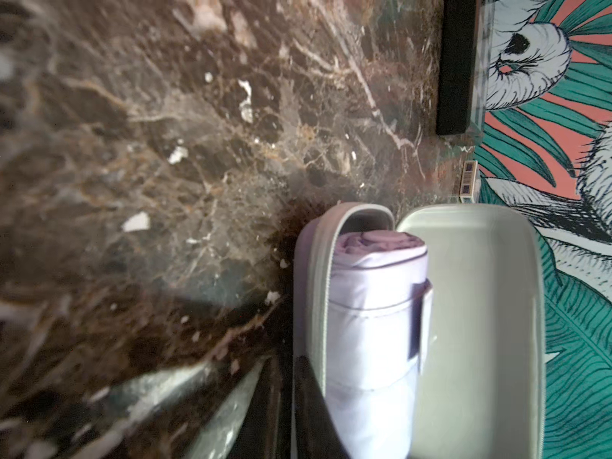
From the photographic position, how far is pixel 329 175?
13.1 centimetres

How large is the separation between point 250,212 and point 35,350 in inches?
2.46

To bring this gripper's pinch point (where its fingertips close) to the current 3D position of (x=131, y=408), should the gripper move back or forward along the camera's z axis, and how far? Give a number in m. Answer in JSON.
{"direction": "back", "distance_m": 0.031}

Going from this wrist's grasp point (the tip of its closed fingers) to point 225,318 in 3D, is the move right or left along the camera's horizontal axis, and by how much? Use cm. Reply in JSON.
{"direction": "left", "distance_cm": 1.9}

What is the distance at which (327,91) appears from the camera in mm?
124

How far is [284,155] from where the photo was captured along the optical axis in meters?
0.10

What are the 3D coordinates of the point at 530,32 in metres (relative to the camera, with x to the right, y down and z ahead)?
(0.462, -0.383, 0.567)

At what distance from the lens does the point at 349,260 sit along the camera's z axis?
9.5cm

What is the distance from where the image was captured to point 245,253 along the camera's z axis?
9.1 cm

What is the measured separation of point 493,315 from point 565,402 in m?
0.61

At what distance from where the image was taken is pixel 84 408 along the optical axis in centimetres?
5.6

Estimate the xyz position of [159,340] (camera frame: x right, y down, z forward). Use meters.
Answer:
(-0.041, 0.029, 0.069)

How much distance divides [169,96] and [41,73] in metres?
0.03

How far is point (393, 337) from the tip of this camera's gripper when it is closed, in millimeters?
43

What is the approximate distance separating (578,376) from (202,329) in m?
0.75

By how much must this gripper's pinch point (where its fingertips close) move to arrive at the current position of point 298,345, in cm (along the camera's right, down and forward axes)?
(0.5, -0.7, 0.2)

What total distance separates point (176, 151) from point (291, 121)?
5.1cm

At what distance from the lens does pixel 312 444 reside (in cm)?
6.0

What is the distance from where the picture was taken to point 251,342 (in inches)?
3.86

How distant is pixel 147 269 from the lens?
0.07 metres

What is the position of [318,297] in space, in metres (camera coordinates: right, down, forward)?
(0.004, 0.021, 0.089)

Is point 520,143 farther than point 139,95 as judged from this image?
Yes

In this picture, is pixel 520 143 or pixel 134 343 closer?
pixel 134 343

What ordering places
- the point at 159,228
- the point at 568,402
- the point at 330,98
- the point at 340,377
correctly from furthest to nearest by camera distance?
the point at 568,402 → the point at 330,98 → the point at 340,377 → the point at 159,228

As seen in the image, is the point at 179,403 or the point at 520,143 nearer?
the point at 179,403

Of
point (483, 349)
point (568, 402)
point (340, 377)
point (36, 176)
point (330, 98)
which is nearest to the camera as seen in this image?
point (36, 176)

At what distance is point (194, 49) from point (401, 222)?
0.522 ft
